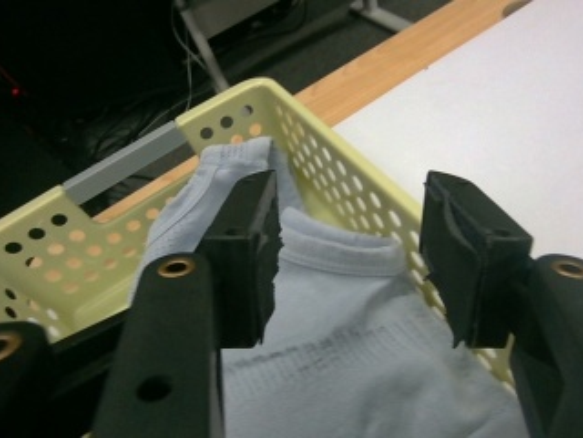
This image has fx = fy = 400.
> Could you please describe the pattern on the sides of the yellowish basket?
The sides of the basket are covered with rows of round holes.
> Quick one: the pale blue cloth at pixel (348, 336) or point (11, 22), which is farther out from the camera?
Point (11, 22)
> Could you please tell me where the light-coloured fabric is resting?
The fabric is resting inside the plastic basket.
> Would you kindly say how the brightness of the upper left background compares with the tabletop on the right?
The upper left background is very dark, while the tabletop on the right is much brighter.
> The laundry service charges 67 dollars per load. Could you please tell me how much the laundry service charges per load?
67 dollars
